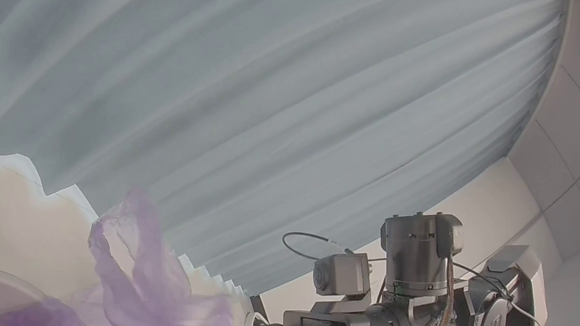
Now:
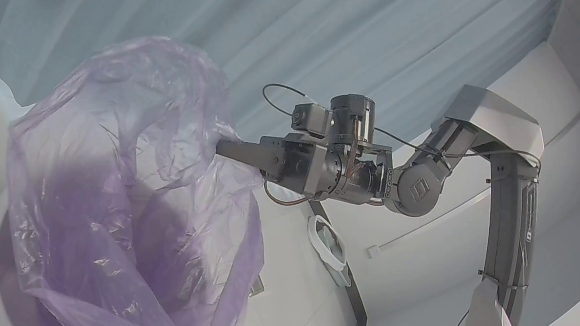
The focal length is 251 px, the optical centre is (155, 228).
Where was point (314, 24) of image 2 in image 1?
[279, 141]
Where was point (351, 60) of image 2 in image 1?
[309, 177]
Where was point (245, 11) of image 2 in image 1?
[214, 117]
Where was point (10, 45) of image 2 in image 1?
out of view
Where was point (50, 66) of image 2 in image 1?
[4, 126]
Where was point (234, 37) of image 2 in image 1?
[198, 141]
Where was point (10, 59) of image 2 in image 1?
out of view
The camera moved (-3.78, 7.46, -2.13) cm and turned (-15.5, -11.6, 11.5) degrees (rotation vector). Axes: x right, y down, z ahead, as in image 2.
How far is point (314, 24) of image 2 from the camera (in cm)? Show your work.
Same point in image 1: (279, 141)
Lens distortion: too large to triangulate
Depth by eye: about 46.2 cm
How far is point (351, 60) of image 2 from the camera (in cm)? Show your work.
Same point in image 1: (309, 177)
Lens distortion: too large to triangulate
Depth by eye: about 57.2 cm
